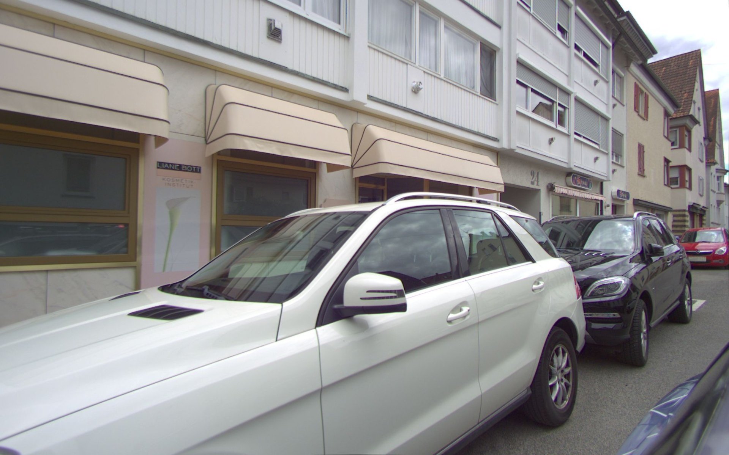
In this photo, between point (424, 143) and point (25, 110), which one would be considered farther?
point (424, 143)

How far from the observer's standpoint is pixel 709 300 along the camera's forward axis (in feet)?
25.2

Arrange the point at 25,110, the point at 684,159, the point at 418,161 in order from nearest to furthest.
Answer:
the point at 25,110 < the point at 418,161 < the point at 684,159

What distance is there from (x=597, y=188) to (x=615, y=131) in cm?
358

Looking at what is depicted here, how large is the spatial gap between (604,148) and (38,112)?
16501 mm

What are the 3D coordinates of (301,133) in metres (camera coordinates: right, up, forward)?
(-0.77, 1.15, 4.98)

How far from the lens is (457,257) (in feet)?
10.6

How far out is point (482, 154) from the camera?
328 inches

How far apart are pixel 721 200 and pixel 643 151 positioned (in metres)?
30.3

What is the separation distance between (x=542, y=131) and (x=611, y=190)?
757 centimetres

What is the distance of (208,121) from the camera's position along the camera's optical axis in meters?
4.89

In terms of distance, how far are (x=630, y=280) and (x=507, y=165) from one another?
6.55m

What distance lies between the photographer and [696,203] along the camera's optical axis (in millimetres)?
29157

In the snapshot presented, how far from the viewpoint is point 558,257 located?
3363 mm

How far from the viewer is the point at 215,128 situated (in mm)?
4838

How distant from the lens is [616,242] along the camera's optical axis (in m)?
6.74

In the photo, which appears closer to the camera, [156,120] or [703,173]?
[156,120]

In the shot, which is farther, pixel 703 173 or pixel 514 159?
pixel 703 173

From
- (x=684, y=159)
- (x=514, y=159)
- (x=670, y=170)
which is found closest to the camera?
(x=514, y=159)

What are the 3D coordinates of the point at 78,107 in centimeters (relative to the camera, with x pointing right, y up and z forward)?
(-255, 101, 341)

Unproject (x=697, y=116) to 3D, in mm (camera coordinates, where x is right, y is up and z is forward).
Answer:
(25167, 7661, 28105)

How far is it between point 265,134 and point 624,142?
1872 centimetres

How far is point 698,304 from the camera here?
7347mm
